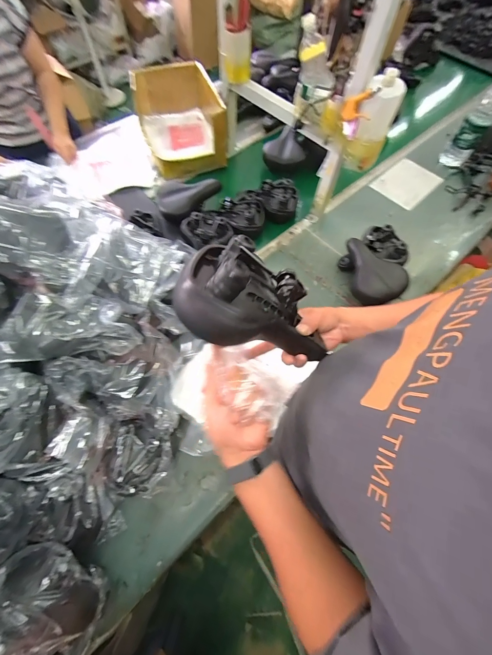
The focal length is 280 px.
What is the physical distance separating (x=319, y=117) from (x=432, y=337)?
0.851 meters

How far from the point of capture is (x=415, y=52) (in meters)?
1.458

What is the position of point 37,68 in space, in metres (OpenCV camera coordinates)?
(-0.766, -0.951, 1.030)

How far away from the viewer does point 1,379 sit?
57.0 cm

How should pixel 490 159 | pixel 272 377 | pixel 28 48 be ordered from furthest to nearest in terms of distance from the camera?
pixel 490 159 > pixel 28 48 > pixel 272 377

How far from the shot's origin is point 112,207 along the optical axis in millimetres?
877

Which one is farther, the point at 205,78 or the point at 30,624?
the point at 205,78

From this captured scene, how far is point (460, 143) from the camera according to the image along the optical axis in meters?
1.151

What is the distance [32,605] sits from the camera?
47.4cm

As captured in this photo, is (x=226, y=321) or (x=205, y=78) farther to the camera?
(x=205, y=78)

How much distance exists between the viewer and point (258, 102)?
3.222 ft

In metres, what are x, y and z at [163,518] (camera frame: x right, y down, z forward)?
(-0.205, 0.474, 0.694)

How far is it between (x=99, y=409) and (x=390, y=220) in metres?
1.190

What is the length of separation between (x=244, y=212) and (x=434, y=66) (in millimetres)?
1534

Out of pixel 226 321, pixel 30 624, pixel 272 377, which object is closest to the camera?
pixel 226 321

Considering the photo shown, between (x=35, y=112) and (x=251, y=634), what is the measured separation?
2.141 m

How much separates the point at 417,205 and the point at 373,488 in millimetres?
1236

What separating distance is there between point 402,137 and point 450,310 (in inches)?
82.47

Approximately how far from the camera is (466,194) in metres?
1.132

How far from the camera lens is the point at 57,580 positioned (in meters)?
0.497

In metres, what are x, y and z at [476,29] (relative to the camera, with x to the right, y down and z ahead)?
(1.296, -1.678, 1.579)

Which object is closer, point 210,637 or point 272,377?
point 272,377

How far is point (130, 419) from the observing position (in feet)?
2.256
